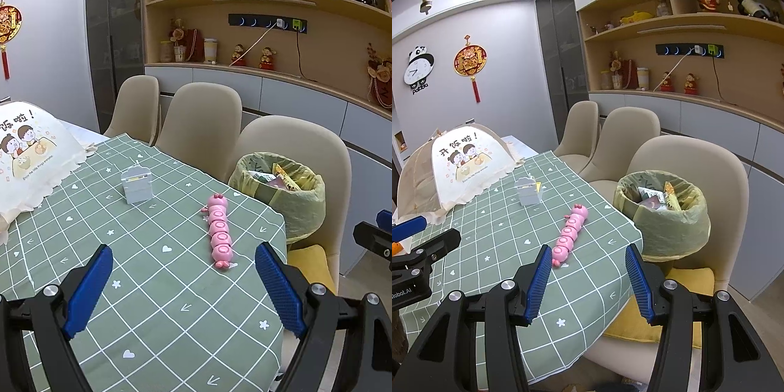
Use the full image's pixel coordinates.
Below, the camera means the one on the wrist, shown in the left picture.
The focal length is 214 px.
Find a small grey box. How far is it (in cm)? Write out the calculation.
Location: (137, 188)
Edge pixels: (123, 188), (152, 180)
Apparent span = √((152 − 123)² + (188 − 180)²) = 30 px
True span ≈ 5.9 cm
Depth = focal length × true span ÷ apparent span = 214 × 5.9 ÷ 30 = 42.1 cm
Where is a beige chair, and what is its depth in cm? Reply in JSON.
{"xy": [299, 144], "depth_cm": 54.2}
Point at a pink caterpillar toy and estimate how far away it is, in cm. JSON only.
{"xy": [220, 231], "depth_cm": 34.1}
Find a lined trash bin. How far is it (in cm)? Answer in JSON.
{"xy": [286, 197], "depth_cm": 39.5}
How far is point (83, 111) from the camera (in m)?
1.900
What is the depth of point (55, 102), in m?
1.633
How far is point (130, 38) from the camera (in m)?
1.238
